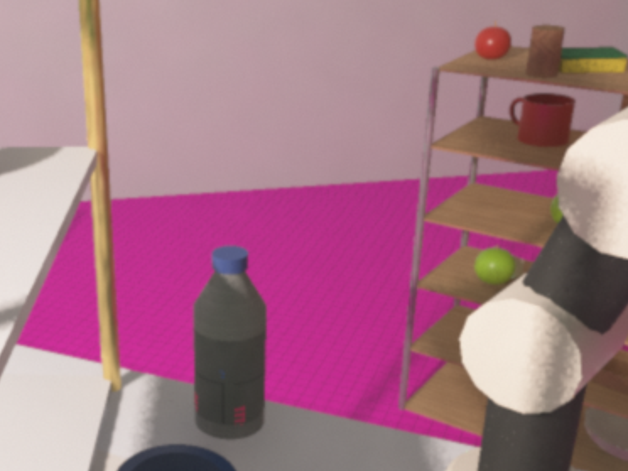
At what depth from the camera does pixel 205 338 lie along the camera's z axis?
79.3 cm

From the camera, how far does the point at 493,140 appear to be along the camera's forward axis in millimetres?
1871

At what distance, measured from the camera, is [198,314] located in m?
0.792

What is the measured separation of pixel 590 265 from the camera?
2.048 feet

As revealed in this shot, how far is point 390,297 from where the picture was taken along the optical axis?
8.357ft

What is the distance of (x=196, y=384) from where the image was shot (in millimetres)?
822

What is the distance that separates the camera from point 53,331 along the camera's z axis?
229.1cm

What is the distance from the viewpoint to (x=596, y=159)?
0.588m
